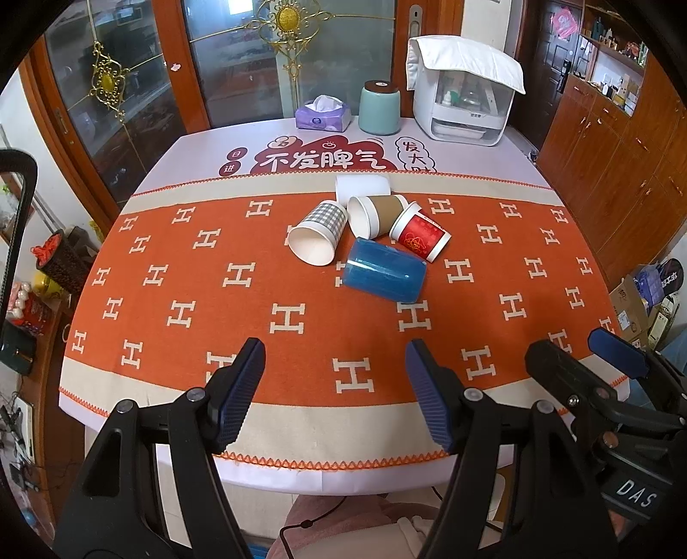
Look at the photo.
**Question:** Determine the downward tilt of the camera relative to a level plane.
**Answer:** About 58 degrees

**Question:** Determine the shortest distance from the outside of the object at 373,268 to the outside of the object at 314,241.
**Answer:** About 31 mm

